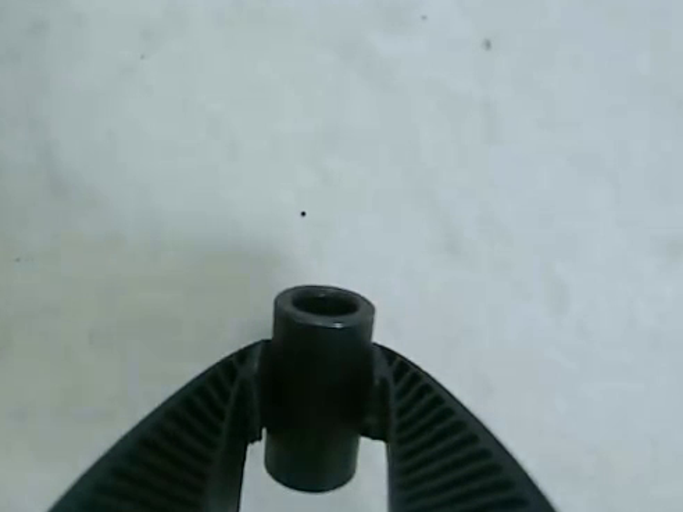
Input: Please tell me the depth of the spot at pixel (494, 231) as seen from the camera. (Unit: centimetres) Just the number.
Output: 13.8
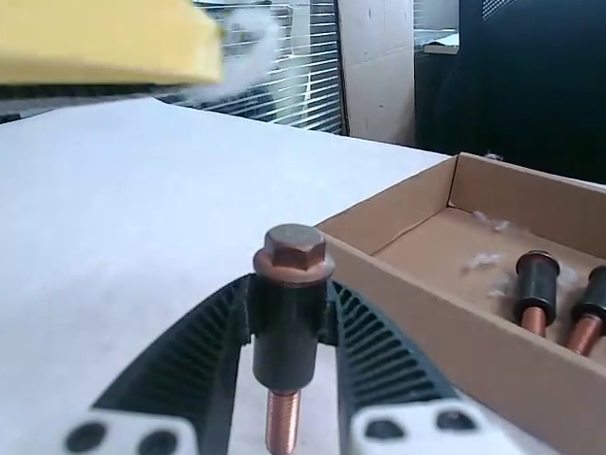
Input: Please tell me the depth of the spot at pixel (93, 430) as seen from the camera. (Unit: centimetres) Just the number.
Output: 7.3
